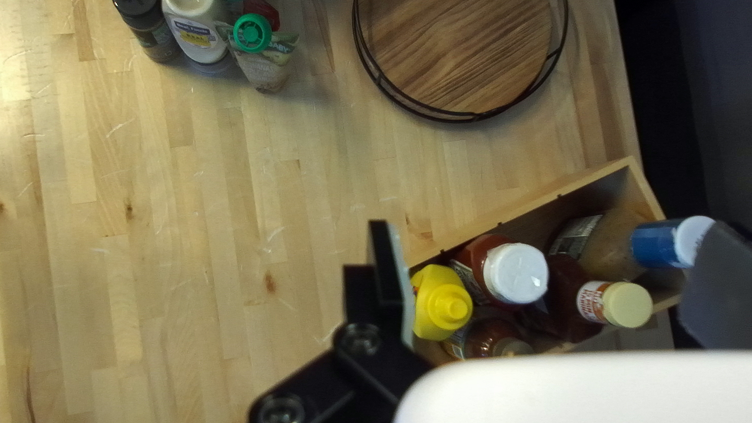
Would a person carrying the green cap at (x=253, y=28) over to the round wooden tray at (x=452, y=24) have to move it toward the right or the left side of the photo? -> right
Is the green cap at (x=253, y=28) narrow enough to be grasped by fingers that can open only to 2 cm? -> no
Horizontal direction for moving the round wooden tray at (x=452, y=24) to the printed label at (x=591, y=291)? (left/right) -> right
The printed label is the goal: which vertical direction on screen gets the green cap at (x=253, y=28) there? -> down
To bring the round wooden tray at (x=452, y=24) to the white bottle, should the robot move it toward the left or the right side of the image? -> left
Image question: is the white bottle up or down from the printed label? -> up
